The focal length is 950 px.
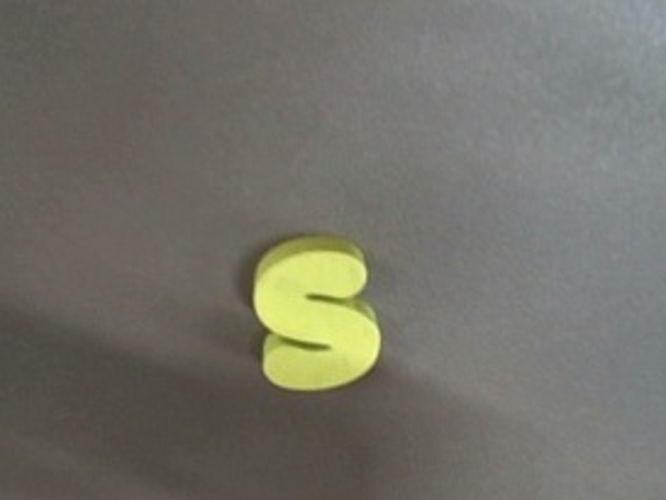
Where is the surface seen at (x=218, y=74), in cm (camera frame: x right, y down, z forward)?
(-1.8, -2.8, 14.8)

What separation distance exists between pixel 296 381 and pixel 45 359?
4.4 cm

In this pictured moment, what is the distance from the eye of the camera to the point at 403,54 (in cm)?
15.0

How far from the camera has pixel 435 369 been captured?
168 millimetres

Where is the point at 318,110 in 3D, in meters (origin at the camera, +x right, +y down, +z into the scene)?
(-0.003, -0.022, 0.152)

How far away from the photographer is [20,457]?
0.546 feet

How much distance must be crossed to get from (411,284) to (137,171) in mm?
50

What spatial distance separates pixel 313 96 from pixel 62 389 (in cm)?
6.7

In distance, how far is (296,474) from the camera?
17.2 centimetres

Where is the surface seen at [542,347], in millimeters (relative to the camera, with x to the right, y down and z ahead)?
(36, 17, 168)

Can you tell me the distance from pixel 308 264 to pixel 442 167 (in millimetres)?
27

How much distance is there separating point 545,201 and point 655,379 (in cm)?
4.0

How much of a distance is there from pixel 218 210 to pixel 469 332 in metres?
0.048

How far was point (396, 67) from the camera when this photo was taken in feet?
0.494

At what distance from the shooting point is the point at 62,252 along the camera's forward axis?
6.11 inches

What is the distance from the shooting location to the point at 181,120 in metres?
0.150

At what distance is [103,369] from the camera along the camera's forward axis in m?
0.162

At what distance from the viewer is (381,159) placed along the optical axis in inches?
6.10
